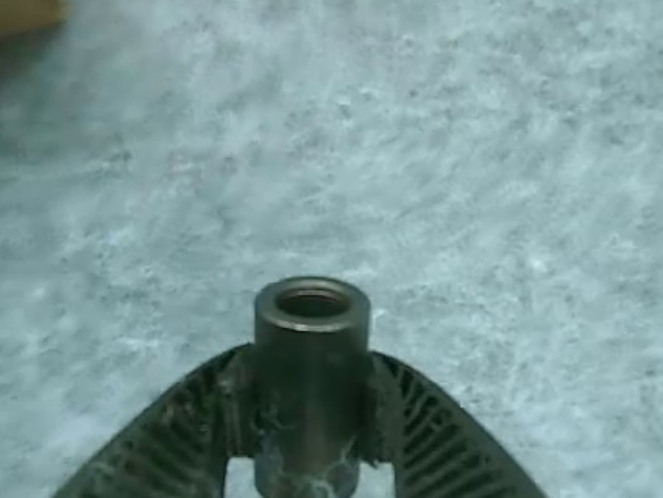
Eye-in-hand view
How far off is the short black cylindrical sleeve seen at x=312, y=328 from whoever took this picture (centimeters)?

10.7 cm

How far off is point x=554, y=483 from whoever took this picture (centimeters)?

15.3 cm

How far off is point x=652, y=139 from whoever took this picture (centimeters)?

15.2 cm

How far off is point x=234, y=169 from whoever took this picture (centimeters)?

16.3 cm

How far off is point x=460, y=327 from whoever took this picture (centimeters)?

15.6 cm

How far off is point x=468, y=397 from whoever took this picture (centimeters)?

15.5 cm

